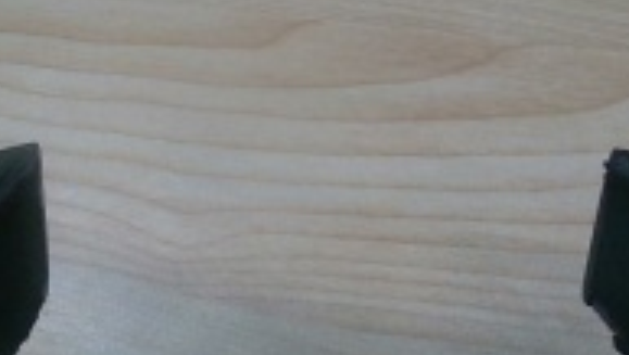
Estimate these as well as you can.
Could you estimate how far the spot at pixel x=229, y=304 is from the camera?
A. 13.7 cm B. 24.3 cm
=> A
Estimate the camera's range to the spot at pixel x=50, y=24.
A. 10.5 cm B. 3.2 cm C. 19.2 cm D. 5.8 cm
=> C
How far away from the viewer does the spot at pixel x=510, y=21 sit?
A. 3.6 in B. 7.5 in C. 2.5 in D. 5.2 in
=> B
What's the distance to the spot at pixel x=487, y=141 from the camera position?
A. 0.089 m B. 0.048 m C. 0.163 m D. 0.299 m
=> C
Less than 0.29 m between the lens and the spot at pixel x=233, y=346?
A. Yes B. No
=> A
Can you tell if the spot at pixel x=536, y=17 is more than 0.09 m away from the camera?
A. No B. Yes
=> B
